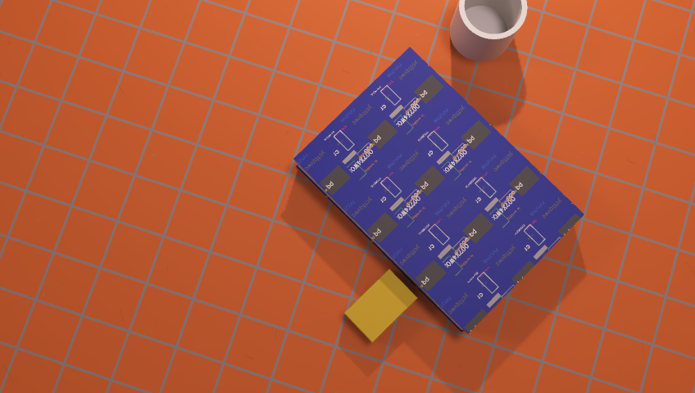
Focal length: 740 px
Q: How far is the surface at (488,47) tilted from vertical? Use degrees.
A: about 0 degrees
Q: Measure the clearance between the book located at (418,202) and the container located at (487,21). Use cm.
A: about 4 cm
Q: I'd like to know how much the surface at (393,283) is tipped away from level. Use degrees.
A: about 0 degrees
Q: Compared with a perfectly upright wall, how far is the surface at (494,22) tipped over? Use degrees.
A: about 90 degrees
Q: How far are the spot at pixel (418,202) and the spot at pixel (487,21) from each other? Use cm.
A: about 19 cm
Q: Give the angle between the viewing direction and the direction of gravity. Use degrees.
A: about 8 degrees
